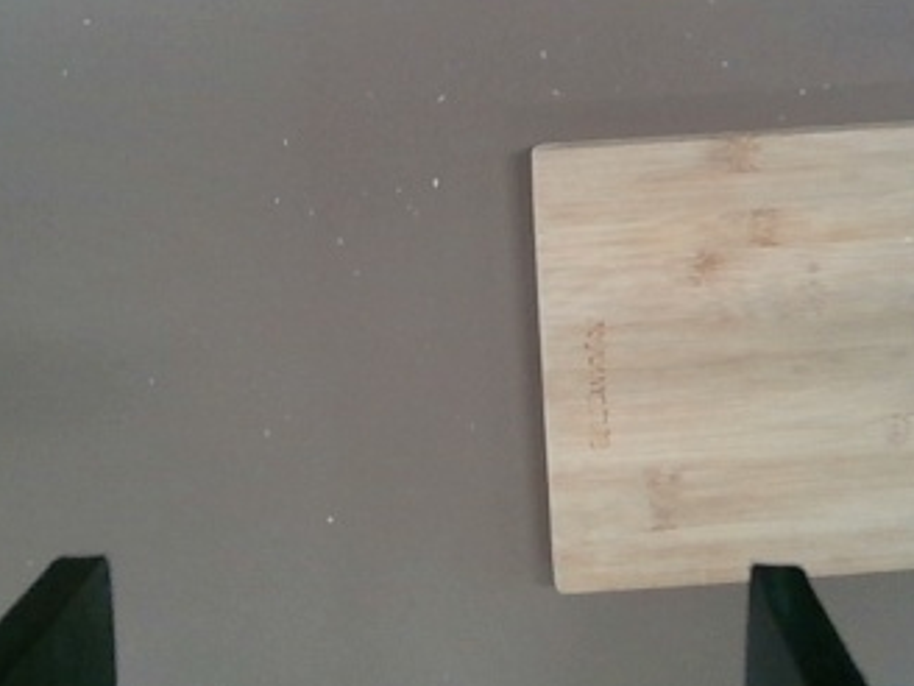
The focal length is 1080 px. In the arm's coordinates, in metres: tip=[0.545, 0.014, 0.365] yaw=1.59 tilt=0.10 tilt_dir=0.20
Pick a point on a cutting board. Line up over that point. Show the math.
Cutting board: at (865, 347)
Where the gripper would land: (467, 163)
Offset right in the image ≈ 0.195 m
Offset up in the image ≈ -0.095 m
Image right, in the arm's axes = (cos(yaw), sin(yaw)) = (cos(1.59), sin(1.59)) = (-0.019, 1.000)
Image up, in the arm's axes = (-sin(yaw), cos(yaw)) = (-1.000, -0.019)
Move = offset right × image right + offset up × image up = 0.195 × (-0.019, 1.000) + (-0.095) × (-1.000, -0.019) = (0.091, 0.197) m
New position = tip + move = (0.545, 0.014) + (0.091, 0.197) = (0.636, 0.211) m
Distance to move = √(0.091² + 0.197²) = 0.217 m
Already lined up (within 0.02 m)? 0.217 ≥ 0.02, so no
